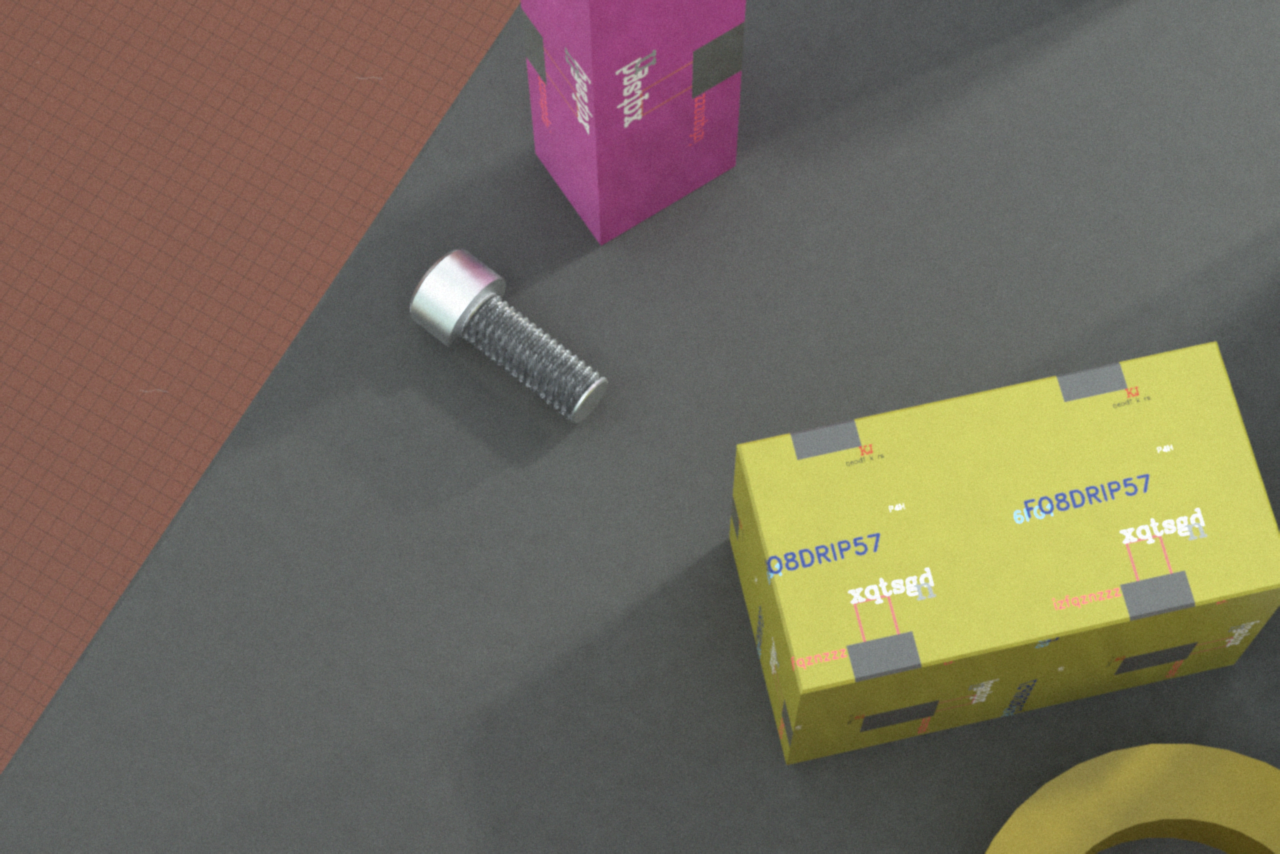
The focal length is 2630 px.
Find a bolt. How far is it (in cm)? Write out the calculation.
Location: (502, 333)
Edges: (425, 274), (596, 405)
Apparent size = sqrt((596 - 425)^2 + (405 - 274)^2) = 215 px
Actual size: about 6.0 cm
Distance from the camera = focal length * actual size / apparent size = 2630 * 6.0 / 215 = 73.4 cm
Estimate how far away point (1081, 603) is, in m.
0.646
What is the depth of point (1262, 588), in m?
0.648
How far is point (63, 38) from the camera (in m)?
1.550
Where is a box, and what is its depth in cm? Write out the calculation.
Location: (1003, 551)
Edges: (747, 608), (1265, 491)
Apparent size = sqrt((1265 - 747)^2 + (608 - 491)^2) = 531 px
Actual size: about 13.9 cm
Distance from the camera = focal length * actual size / apparent size = 2630 * 13.9 / 531 = 68.8 cm
